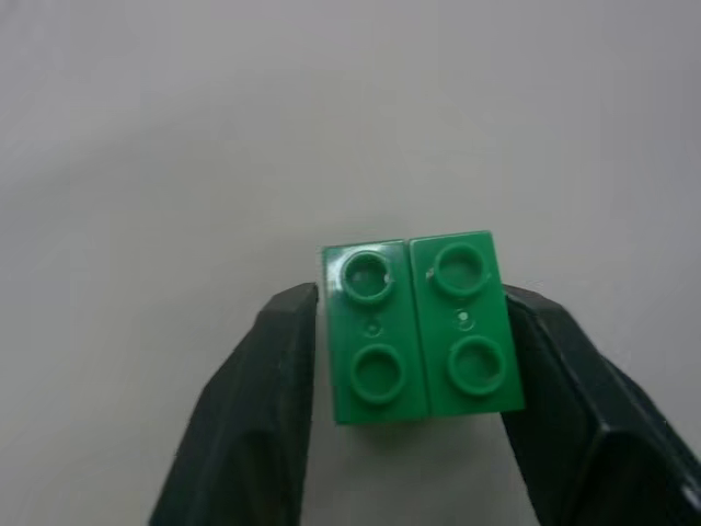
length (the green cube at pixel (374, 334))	3 cm
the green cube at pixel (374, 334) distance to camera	8 cm
